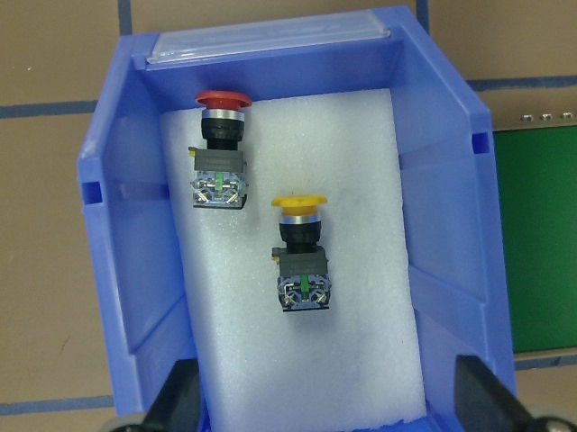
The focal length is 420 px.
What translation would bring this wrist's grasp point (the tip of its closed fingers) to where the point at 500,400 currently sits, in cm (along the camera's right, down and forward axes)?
(4.5, -0.8, -4.7)

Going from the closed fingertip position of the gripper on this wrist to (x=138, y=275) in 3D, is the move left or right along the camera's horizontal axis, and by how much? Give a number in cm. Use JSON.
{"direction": "left", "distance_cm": 9.9}

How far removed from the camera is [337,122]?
31.8 centimetres

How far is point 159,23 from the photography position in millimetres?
330

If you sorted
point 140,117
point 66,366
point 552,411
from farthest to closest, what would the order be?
point 552,411
point 66,366
point 140,117

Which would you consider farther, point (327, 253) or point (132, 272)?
point (327, 253)

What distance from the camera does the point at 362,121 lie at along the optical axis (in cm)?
31.8

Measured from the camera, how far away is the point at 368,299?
12.75 inches

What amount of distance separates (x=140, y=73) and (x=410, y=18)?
0.601 feet

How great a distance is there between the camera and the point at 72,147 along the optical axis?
1.093 feet

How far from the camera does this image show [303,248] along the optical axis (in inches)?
11.50

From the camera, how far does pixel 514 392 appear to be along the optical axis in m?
0.22

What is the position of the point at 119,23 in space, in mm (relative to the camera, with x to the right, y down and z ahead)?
(-135, -153, 328)

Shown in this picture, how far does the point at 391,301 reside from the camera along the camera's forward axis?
32.5 centimetres

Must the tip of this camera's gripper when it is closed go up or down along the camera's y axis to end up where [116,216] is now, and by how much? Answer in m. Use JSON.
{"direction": "up", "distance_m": 0.058}

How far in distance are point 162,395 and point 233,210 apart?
0.20m

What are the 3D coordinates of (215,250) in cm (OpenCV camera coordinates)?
(-5.7, 2.5, 31.6)

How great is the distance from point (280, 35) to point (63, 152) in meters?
0.20

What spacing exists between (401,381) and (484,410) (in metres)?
0.22

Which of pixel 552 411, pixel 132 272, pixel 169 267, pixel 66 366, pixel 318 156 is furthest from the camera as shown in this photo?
pixel 552 411

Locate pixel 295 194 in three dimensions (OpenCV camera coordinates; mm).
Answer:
(3, -17, 318)

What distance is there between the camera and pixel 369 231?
32.2cm

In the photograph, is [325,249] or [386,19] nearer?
[386,19]

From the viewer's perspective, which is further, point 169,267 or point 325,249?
point 325,249

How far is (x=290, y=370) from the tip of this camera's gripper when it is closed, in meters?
0.17

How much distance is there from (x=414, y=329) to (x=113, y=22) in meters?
0.34

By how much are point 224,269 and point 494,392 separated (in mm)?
227
